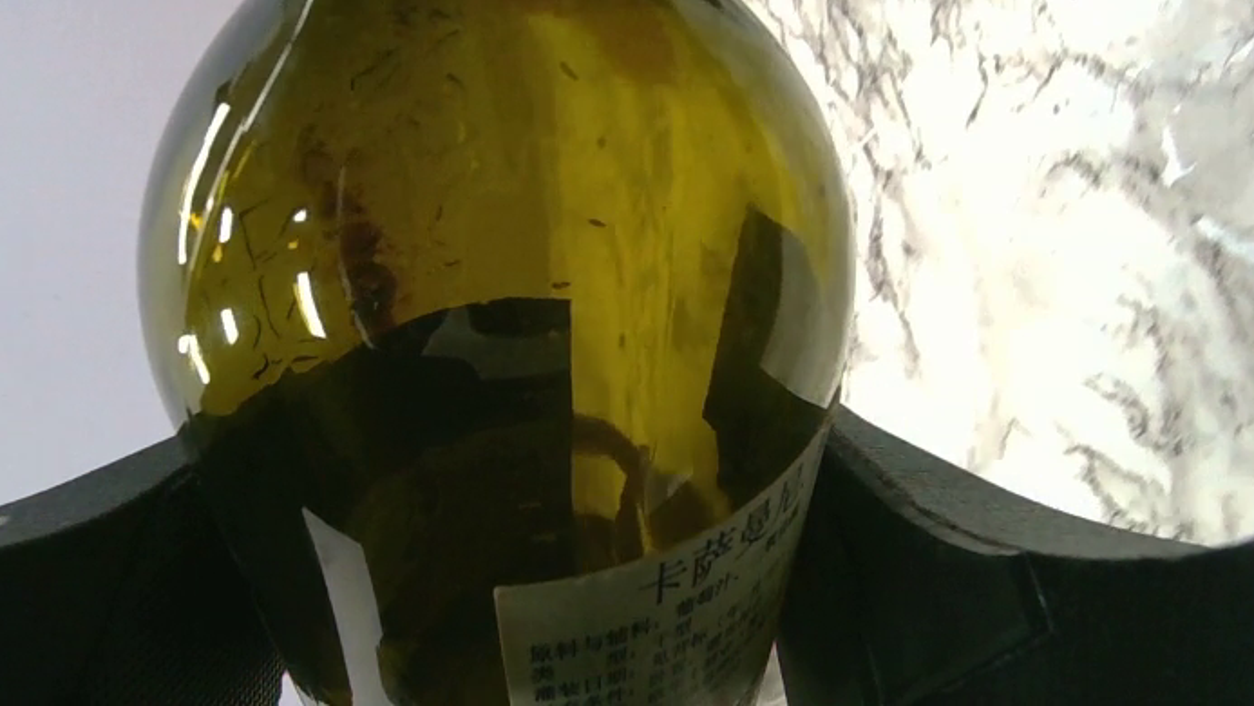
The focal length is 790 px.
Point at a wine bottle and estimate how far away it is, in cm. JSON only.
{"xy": [500, 263], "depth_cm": 6.3}
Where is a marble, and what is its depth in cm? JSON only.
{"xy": [1064, 46], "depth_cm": 27.3}
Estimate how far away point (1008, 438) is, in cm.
30.5
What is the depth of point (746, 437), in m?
0.072
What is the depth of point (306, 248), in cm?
6.4
